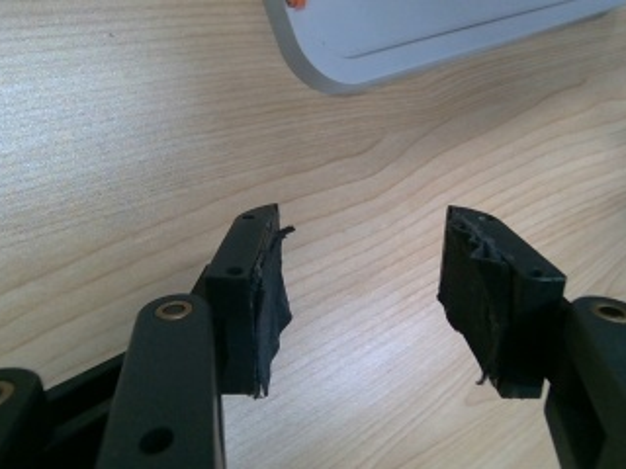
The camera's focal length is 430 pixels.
Compare the depth of the point at (593, 378) and the point at (349, 428); which is closer to the camera? Tell me briefly.
That would be the point at (593, 378).

The point at (607, 282) nearer to the lens than the point at (77, 170)? Answer yes or no.
No

Is the distance from the camera to the point at (470, 157) smaller than the distance from the camera to the point at (34, 157)? Answer yes or no.
No

